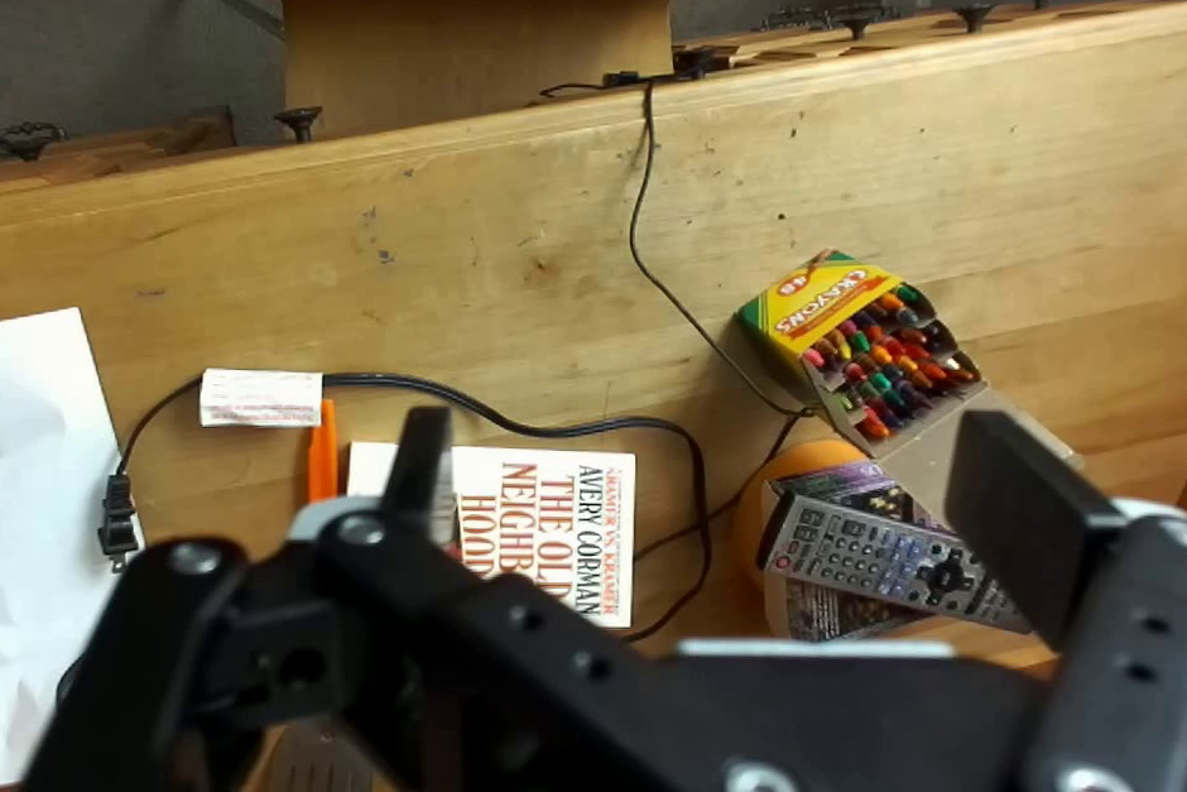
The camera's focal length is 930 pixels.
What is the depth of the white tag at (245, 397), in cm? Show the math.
True span ~ 6.7 cm
Opposite edges: (200, 397), (320, 399)
Span in pixels = sqrt((320 - 200)**2 + (399 - 397)**2) = 120 px
Depth = focal length * true span / span in pixels = 930 * 6.7 / 120 = 51.9 cm
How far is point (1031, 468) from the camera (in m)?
0.135
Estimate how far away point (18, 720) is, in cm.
55.8
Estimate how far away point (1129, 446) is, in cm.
67.5
